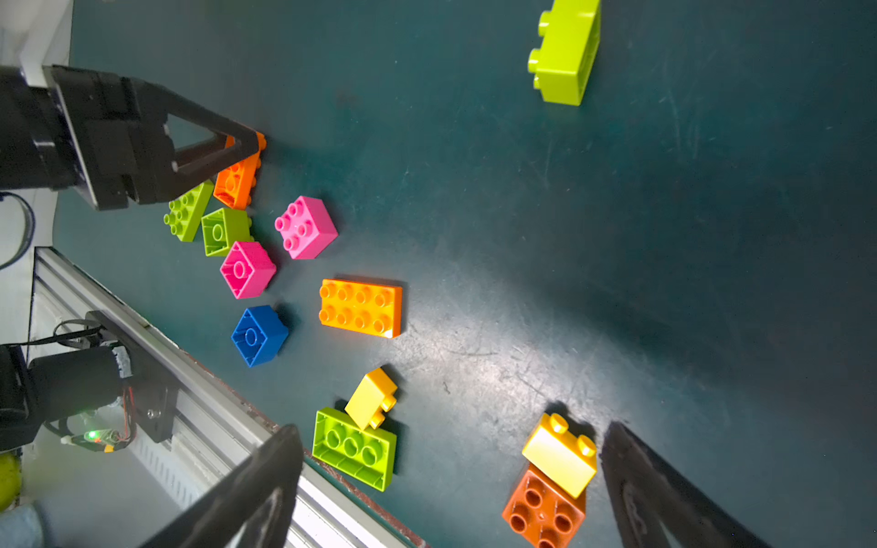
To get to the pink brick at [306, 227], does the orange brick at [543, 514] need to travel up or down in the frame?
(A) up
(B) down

(A)

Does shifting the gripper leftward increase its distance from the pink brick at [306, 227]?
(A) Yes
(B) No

(B)

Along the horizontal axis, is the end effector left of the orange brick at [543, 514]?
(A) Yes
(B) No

(A)

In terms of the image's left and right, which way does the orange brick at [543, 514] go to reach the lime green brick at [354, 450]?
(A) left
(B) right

(A)

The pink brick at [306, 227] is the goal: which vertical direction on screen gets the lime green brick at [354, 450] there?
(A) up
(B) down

(A)

